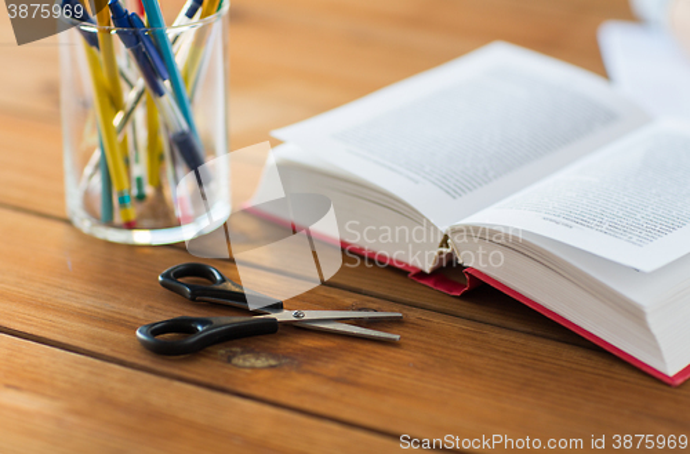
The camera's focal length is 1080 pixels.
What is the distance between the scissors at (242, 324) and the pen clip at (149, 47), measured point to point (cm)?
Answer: 13.8 cm.
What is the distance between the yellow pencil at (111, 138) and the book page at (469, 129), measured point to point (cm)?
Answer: 19.9 cm.
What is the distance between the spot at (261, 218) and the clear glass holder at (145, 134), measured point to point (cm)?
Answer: 7.9 cm.
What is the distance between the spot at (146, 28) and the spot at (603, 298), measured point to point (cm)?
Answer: 24.4 cm.
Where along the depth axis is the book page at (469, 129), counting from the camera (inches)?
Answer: 23.7 in.
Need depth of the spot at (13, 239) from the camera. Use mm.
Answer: 552 mm.
